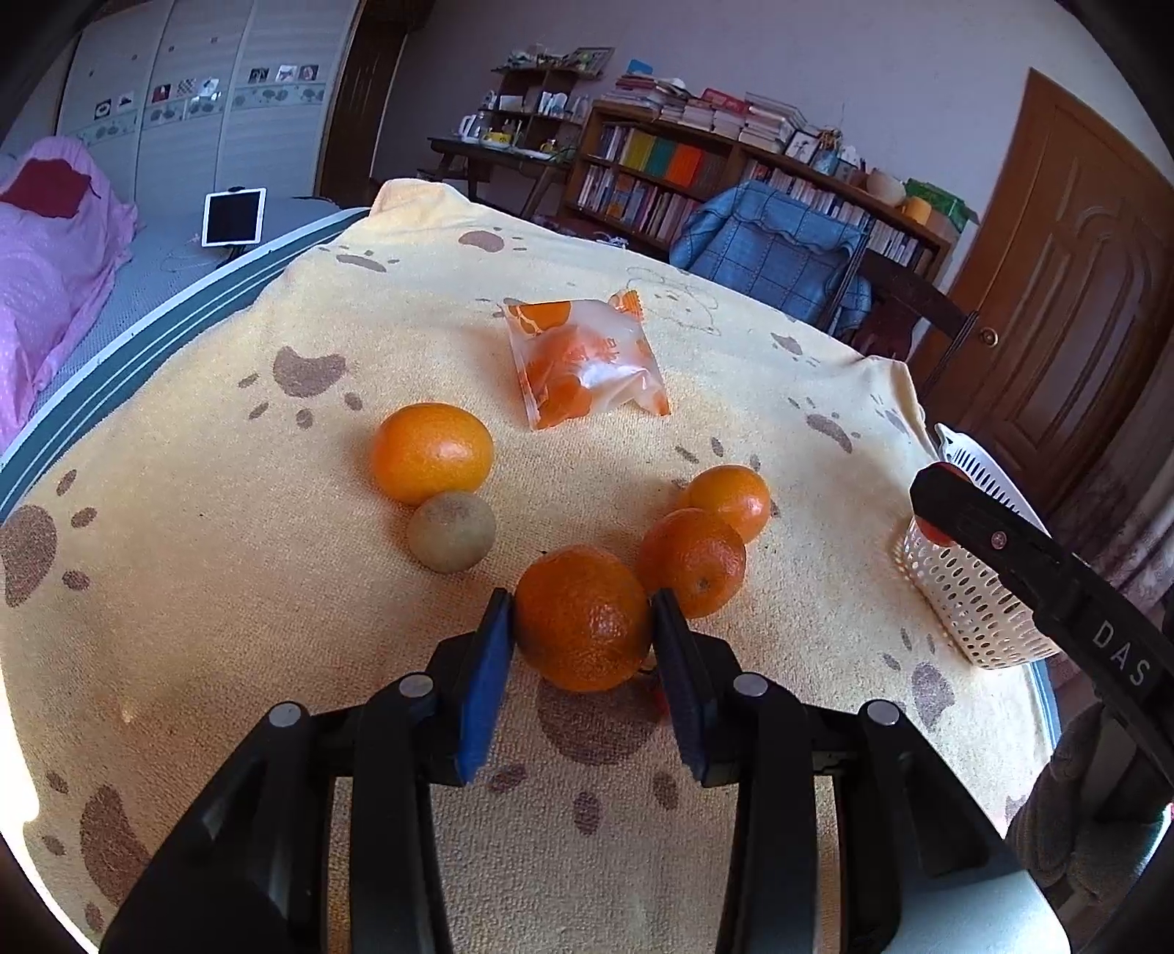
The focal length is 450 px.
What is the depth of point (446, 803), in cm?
9.7
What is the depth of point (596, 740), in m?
0.124
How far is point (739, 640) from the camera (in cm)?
16.7
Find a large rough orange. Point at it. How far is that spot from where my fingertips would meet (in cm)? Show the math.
Where the fingertips would meet: at (582, 602), depth ≈ 13.1 cm
Large rough orange: at (580, 607), depth ≈ 10.8 cm
Ahead = object depth - fingertip depth = 10.8 - 13.1 = -2.3 cm
Right of the fingertips ≈ 0.0 cm
Down from the fingertips ≈ -0.5 cm
Straight-line distance = √(ahead² + right² + down²) = √((-2.3)² + 0.0² + (-0.5)²) = 2.4 cm
